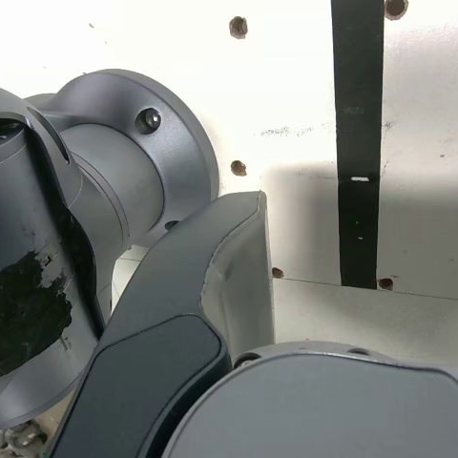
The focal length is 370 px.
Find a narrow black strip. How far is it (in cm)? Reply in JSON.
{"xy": [356, 18], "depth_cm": 14.6}
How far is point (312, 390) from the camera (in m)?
0.056
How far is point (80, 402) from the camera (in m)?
0.063
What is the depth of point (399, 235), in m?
0.190
